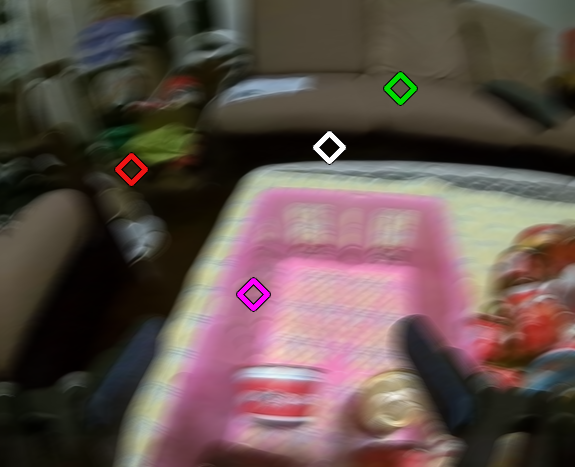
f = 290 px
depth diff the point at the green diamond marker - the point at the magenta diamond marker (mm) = 733
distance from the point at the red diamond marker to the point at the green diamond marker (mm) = 1313
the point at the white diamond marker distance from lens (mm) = 992
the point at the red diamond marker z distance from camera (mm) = 1327
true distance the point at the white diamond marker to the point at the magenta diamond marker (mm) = 824
